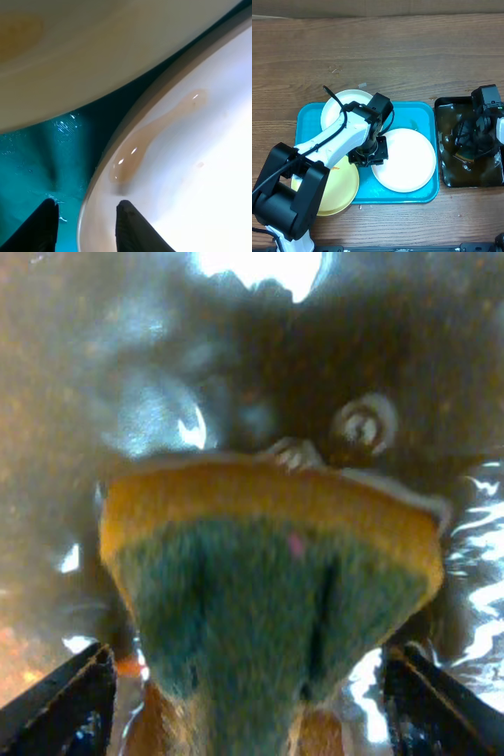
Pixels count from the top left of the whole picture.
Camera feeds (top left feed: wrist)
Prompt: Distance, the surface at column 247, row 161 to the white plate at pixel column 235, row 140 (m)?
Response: 0.015 m

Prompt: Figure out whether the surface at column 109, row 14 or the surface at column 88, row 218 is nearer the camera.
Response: the surface at column 109, row 14

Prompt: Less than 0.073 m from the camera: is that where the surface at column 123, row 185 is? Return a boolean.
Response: false

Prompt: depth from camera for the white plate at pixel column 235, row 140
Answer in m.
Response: 0.101 m

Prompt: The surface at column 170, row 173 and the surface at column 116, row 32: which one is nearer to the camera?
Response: the surface at column 116, row 32

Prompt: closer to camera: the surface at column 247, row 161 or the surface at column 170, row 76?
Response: the surface at column 170, row 76

